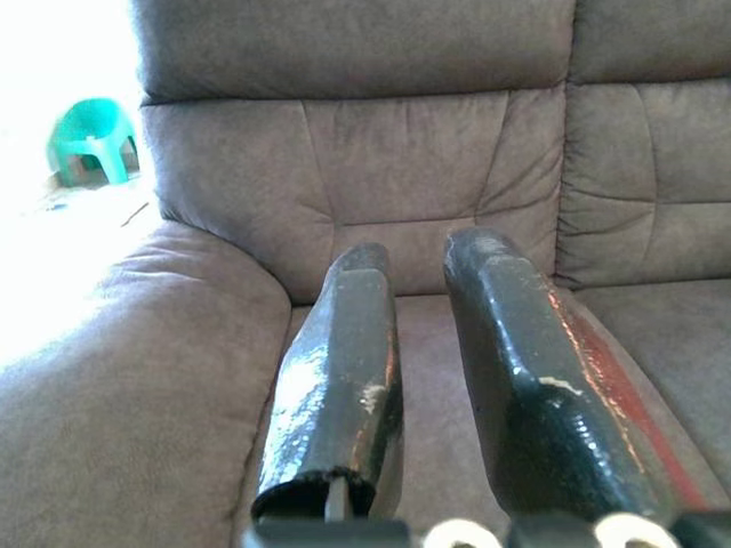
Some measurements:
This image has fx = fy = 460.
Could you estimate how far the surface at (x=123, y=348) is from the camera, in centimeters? I'd say 45.6 cm.
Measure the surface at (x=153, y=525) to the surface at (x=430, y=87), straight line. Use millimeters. 631 mm
